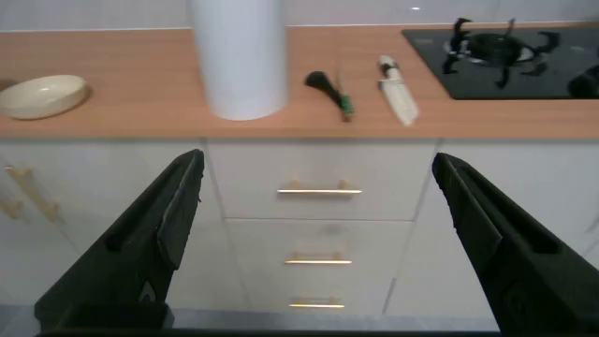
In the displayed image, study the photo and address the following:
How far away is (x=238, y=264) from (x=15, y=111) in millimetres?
498

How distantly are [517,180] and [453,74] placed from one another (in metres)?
0.221

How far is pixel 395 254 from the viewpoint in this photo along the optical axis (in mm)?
667

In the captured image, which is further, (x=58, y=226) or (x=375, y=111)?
(x=58, y=226)

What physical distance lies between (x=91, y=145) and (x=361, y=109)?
0.448 m

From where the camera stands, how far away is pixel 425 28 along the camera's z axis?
32.32 inches

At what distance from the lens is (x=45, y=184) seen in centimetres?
57.5

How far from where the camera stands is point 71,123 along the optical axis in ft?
1.532

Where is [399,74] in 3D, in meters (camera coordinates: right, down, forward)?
(0.185, -0.169, 0.557)

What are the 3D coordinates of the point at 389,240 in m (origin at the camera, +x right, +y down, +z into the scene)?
(0.192, 0.153, 0.636)

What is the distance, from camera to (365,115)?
0.472m

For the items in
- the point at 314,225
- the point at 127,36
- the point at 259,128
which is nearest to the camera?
the point at 259,128

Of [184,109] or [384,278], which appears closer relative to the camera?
[184,109]

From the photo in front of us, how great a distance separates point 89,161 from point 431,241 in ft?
2.199

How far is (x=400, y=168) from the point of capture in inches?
19.94

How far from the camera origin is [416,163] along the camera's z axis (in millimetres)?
497

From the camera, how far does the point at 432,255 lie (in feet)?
2.176

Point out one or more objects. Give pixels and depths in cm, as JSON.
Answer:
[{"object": "brass-handled white drawers", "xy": [319, 234], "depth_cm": 62.8}]
